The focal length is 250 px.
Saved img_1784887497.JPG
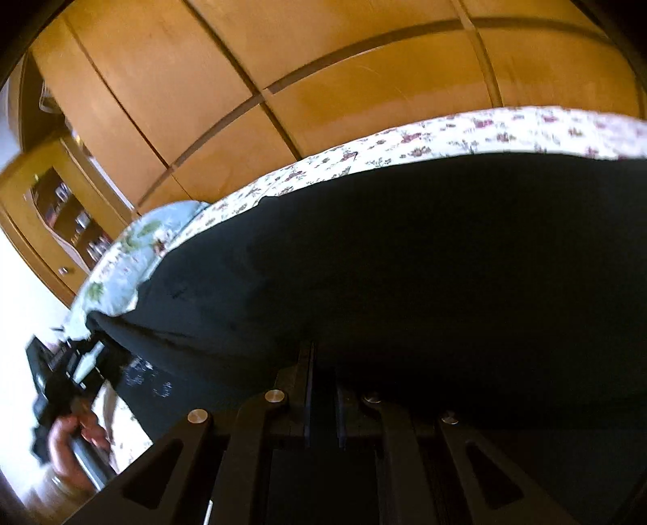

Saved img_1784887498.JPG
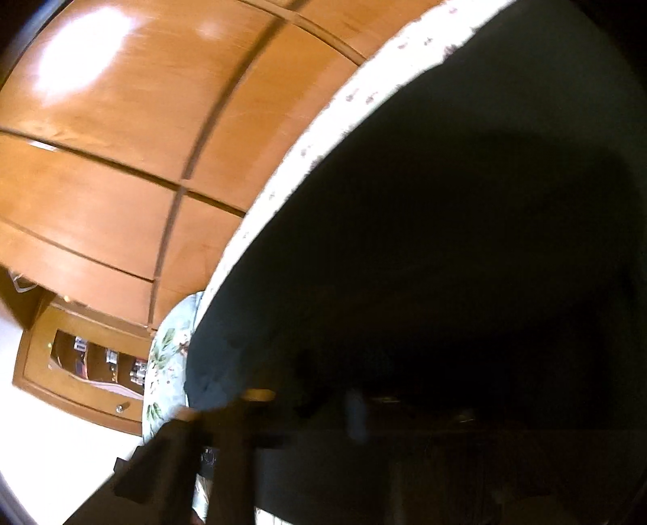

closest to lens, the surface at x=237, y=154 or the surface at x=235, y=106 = The surface at x=235, y=106.
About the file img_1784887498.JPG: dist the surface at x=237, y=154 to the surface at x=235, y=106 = 95 mm.
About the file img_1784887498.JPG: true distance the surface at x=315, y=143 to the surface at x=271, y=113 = 146 mm.
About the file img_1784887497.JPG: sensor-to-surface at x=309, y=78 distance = 313 mm.
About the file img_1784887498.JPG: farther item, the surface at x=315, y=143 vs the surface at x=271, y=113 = The surface at x=271, y=113.
